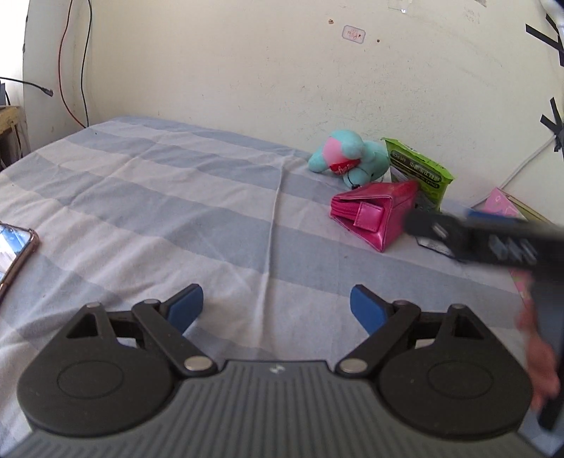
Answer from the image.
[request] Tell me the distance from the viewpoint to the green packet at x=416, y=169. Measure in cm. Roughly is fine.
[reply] Roughly 25 centimeters.
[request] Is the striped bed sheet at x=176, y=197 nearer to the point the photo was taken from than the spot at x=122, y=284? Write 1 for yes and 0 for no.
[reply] 0
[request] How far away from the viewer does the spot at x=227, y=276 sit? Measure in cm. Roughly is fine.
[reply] Roughly 17 centimeters.
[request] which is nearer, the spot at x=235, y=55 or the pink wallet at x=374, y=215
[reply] The pink wallet at x=374, y=215.
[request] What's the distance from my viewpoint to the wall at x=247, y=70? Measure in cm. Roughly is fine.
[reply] Roughly 37 centimeters.
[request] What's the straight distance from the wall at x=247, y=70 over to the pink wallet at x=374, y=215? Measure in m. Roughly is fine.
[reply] Roughly 0.31 meters.
